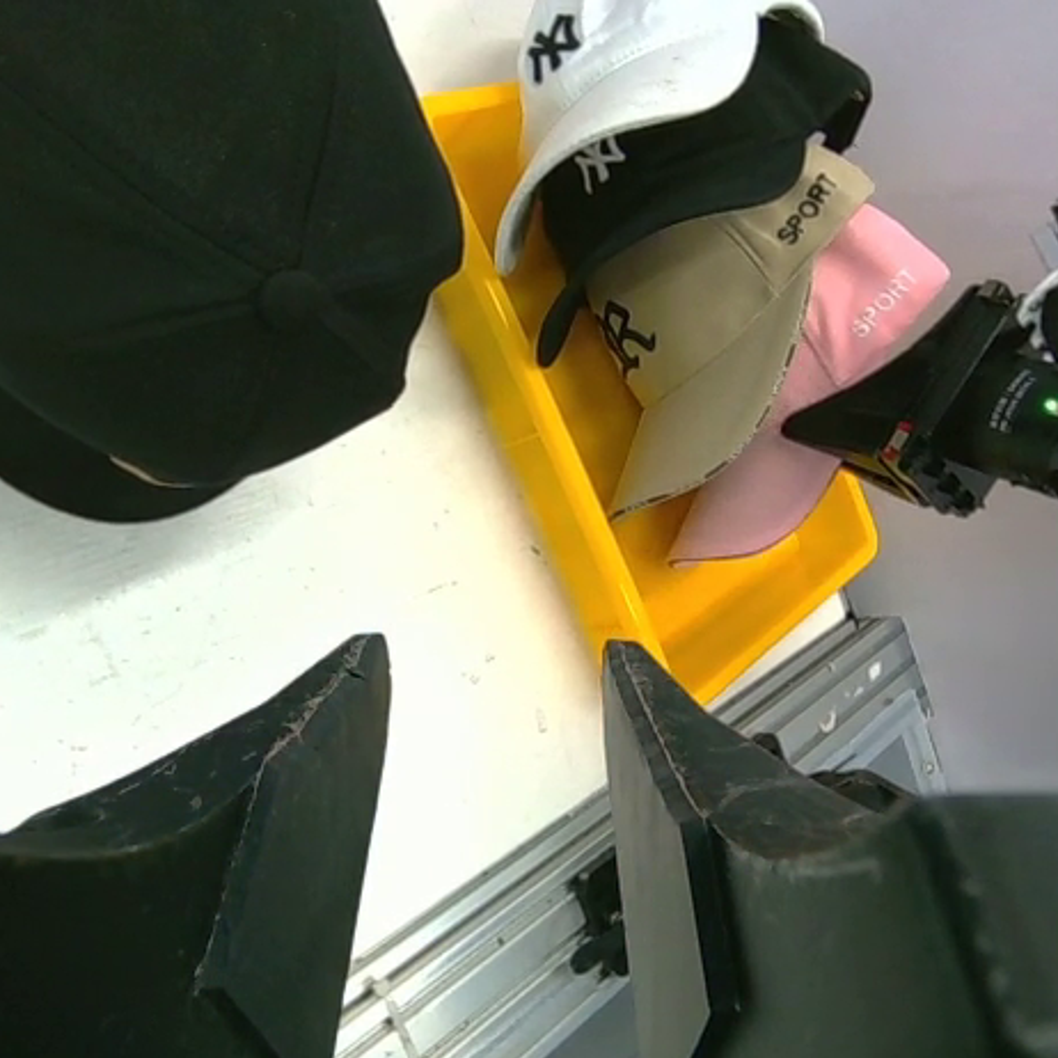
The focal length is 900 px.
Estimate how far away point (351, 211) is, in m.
0.237
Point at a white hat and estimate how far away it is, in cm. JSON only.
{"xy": [605, 67], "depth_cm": 44.7}
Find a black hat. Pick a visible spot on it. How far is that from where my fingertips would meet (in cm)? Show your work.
Where the fingertips would meet: at (493, 659), depth ≈ 14.9 cm
Black hat: at (729, 159), depth ≈ 43.8 cm
Ahead = object depth − fingertip depth = 43.8 − 14.9 = 28.9 cm
Right of the fingertips ≈ 10.5 cm
Down from the fingertips ≈ -21.2 cm
Total distance = √(ahead² + right² + down²) = √(28.9² + 10.5² + (-21.2)²) = 37.3 cm
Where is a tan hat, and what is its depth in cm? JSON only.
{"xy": [704, 303], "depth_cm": 48.9}
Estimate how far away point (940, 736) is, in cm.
77.8
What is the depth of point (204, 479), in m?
0.286
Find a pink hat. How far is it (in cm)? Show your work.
Location: (875, 280)
Edges: (714, 557), (906, 229)
Span in the image = √((906 − 714)² + (557 − 229)²) = 380 px
Physical span ≈ 20.8 cm
Distance from the camera = focal length × physical span / span in the image = 900 × 20.8 / 380 = 49.3 cm
